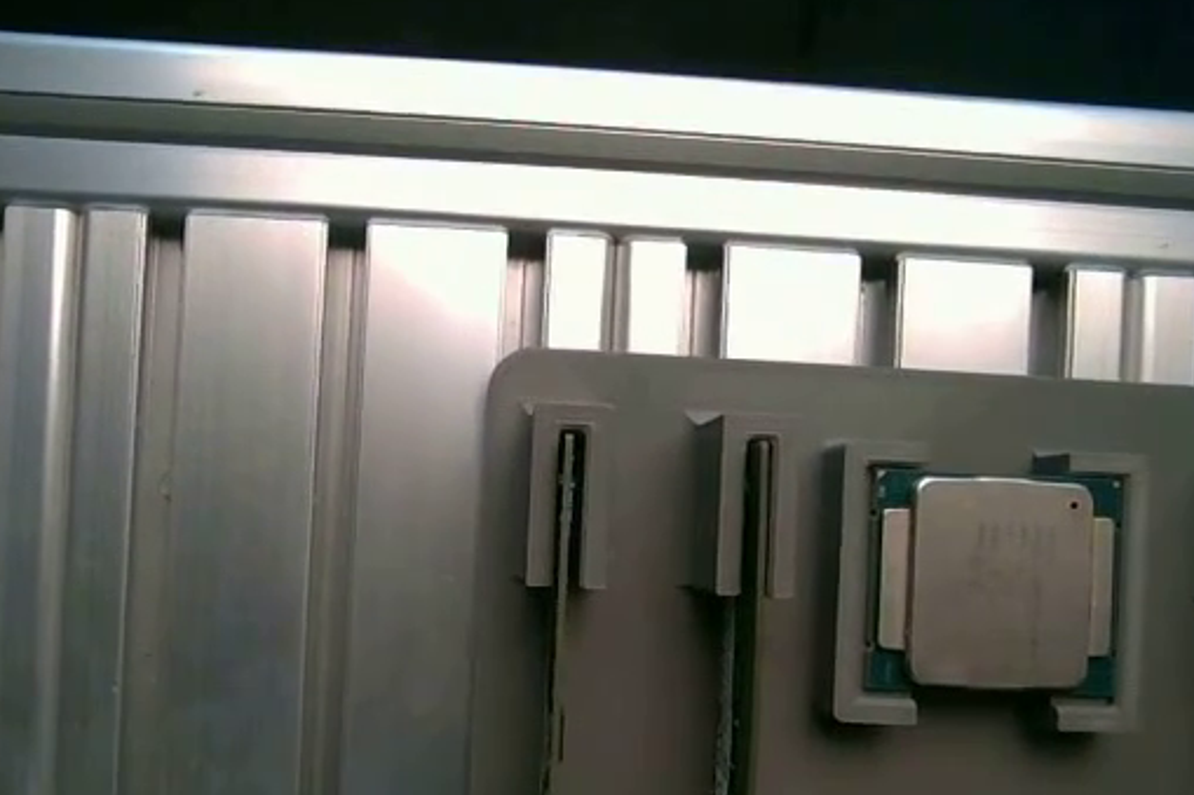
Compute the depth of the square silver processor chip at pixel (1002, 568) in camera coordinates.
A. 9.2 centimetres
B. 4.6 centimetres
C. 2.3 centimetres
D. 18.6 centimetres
D.
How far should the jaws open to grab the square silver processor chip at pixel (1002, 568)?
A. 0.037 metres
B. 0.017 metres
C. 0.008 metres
A.
